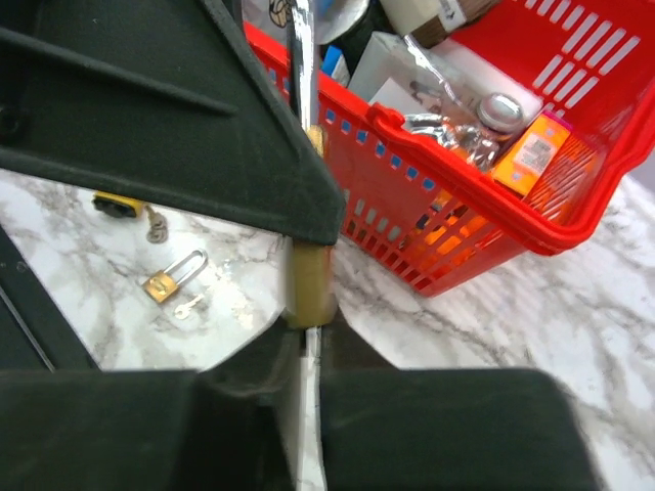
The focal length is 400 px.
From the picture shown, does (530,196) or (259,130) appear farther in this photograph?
(530,196)

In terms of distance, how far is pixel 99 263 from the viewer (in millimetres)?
446

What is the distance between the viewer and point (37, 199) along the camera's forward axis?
469 mm

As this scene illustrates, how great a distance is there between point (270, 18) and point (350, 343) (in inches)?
14.09

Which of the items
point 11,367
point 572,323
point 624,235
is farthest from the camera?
point 624,235

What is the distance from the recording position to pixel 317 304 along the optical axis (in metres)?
0.11

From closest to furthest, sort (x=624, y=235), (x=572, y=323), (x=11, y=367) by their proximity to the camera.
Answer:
(x=11, y=367) < (x=572, y=323) < (x=624, y=235)

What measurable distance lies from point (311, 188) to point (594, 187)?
9.91 inches

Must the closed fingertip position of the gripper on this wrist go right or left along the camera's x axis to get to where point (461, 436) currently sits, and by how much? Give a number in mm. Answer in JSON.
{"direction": "right", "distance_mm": 16}

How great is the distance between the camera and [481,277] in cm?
49.7

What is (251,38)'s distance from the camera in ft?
0.96

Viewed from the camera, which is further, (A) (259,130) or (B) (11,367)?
(B) (11,367)

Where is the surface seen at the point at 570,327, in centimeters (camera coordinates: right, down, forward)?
(29.1, 9.7, 48.3)

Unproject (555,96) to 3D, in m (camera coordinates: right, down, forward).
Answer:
(0.269, -0.181, 0.476)

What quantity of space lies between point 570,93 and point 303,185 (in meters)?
0.50

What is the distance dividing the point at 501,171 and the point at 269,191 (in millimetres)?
399

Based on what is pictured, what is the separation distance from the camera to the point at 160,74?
0.08 m

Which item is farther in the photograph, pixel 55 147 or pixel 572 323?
pixel 572 323

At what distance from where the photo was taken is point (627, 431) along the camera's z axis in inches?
17.22

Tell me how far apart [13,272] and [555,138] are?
621mm

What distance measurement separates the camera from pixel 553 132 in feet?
1.50

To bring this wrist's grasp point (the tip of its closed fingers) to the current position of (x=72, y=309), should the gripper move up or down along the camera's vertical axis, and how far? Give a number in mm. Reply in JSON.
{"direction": "down", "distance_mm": 46}

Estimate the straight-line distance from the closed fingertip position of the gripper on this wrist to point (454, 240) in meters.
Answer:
0.22

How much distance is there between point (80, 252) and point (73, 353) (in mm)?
113

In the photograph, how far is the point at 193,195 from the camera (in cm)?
8.7

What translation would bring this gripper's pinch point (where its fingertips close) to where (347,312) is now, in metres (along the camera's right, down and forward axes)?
(0.026, 0.054, 0.308)

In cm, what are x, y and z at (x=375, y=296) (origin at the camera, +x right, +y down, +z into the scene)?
(5.2, 5.6, 46.9)
